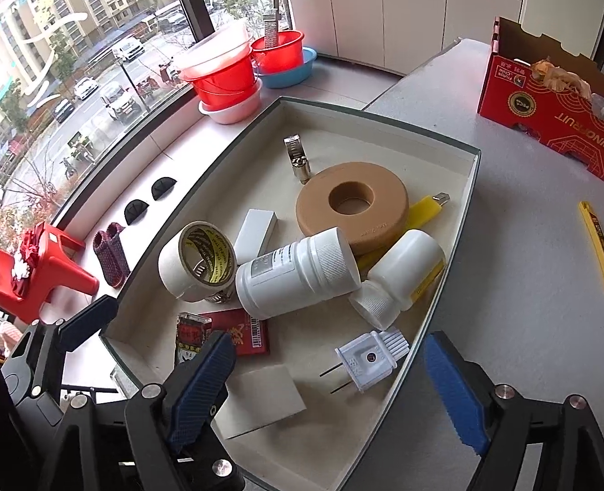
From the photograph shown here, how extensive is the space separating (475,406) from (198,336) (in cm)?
16.2

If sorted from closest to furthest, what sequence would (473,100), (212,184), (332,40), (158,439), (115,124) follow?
(158,439)
(212,184)
(473,100)
(115,124)
(332,40)

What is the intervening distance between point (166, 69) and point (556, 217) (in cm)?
161.0

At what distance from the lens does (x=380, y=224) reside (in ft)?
0.599

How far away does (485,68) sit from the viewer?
315mm

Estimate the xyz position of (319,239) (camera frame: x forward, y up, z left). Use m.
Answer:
(0.154, 0.003, -0.009)

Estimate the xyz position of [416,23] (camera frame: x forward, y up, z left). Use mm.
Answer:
(828, 941, -447)

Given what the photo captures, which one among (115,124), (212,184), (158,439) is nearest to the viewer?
(158,439)

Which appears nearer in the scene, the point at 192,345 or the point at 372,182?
the point at 192,345

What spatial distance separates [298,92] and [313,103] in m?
1.199

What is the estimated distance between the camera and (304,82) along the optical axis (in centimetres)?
131.2

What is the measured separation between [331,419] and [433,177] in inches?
8.32

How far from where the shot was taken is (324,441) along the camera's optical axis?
14.9 centimetres

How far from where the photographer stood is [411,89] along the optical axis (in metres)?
0.301

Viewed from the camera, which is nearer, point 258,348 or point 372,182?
point 258,348

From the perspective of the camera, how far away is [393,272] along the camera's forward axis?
0.156 metres

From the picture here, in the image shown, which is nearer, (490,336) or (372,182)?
(490,336)

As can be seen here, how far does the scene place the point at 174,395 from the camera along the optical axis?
73 millimetres

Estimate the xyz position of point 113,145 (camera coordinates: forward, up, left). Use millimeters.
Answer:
(1129, 514, 974)

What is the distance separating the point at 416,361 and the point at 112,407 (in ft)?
0.568

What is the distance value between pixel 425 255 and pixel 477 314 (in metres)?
0.068

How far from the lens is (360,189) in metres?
0.210

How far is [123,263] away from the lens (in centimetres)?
89.2
